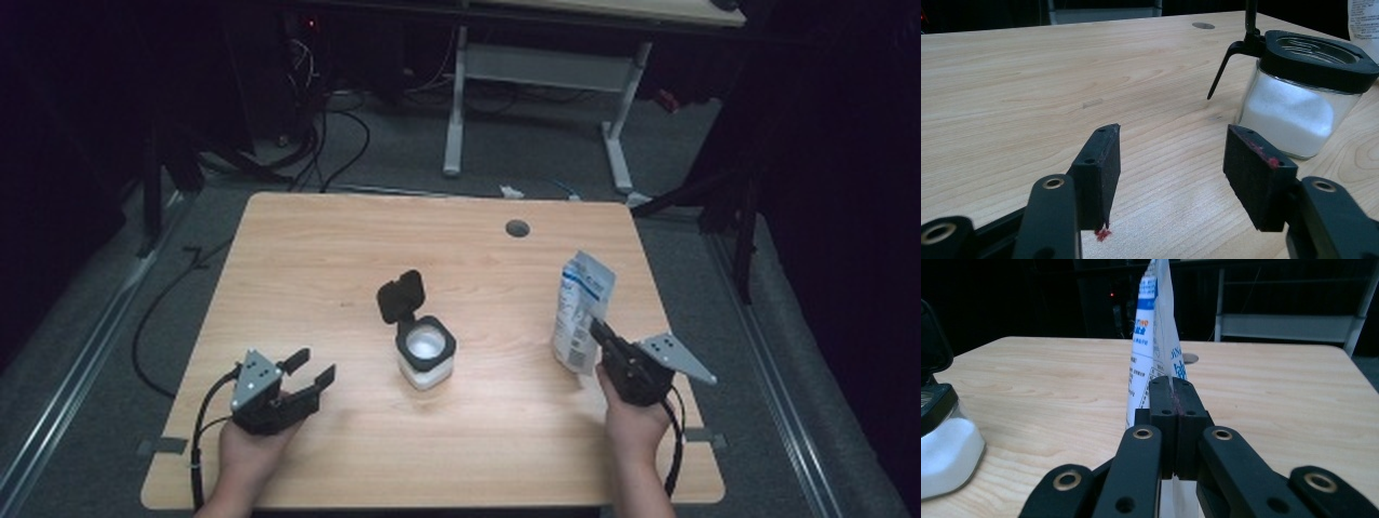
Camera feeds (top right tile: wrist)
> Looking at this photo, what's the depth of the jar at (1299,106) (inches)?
6.9 inches
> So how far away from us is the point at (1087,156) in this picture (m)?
0.075 meters
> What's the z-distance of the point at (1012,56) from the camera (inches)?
12.3 inches
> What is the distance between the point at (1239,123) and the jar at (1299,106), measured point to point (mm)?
51 millimeters
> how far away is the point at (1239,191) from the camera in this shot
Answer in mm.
91 millimeters
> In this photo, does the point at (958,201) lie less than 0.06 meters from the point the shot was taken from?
no
